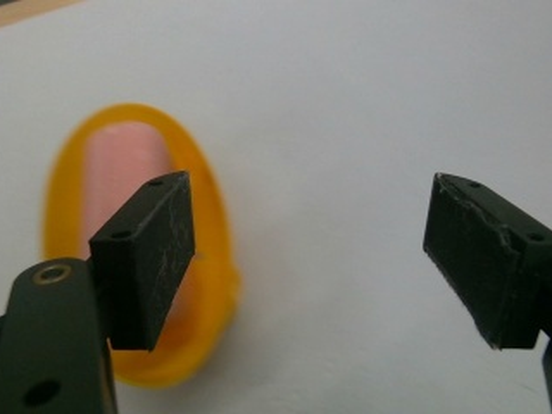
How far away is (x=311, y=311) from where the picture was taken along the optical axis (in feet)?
0.613

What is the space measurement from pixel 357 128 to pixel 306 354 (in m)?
0.143

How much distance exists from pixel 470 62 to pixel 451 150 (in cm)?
8.8

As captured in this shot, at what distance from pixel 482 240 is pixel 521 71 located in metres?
0.253

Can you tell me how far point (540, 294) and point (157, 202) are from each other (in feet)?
0.277

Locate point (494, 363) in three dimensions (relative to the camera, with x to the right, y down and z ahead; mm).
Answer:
(105, 75, 175)

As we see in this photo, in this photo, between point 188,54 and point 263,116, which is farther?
point 188,54

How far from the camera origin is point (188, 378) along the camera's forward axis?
0.173m

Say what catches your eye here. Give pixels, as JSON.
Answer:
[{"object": "dish", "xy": [209, 214]}]

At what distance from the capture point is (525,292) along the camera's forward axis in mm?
74

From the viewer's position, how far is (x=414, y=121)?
0.246m

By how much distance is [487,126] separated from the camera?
24.4 cm

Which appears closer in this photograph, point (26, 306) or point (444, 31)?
point (26, 306)

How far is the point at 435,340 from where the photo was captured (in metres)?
0.180

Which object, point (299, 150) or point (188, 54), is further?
point (188, 54)

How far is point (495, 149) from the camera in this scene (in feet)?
0.773

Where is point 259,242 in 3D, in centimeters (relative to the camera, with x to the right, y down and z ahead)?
(-0.9, 1.9, 20.4)

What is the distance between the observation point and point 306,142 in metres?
0.237
